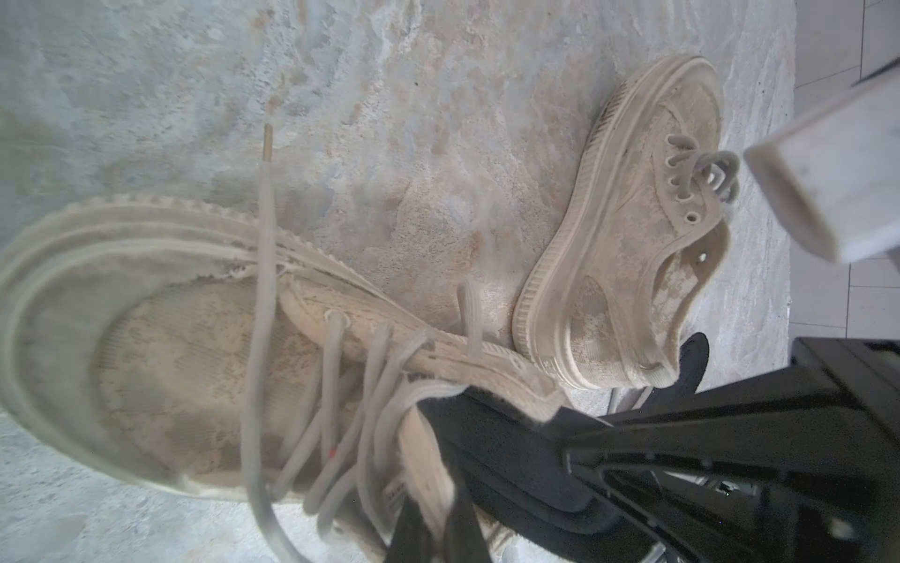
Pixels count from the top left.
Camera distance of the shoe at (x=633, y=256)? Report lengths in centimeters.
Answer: 20.1 centimeters
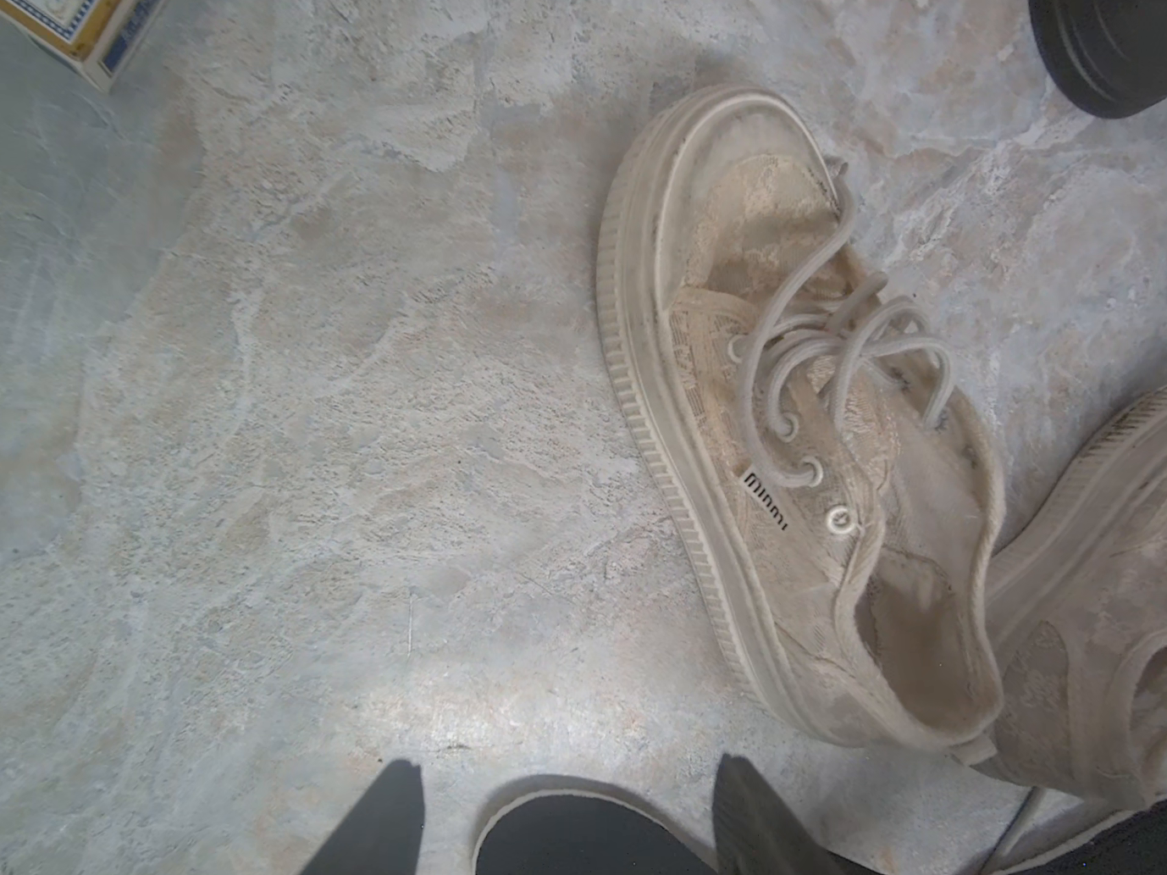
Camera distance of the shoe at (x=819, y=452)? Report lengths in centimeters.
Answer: 17.2 centimeters
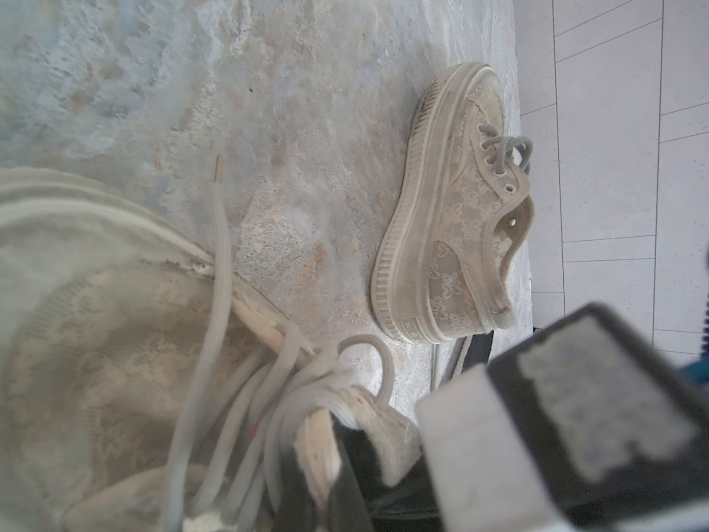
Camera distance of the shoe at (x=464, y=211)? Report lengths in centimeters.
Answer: 21.4 centimeters
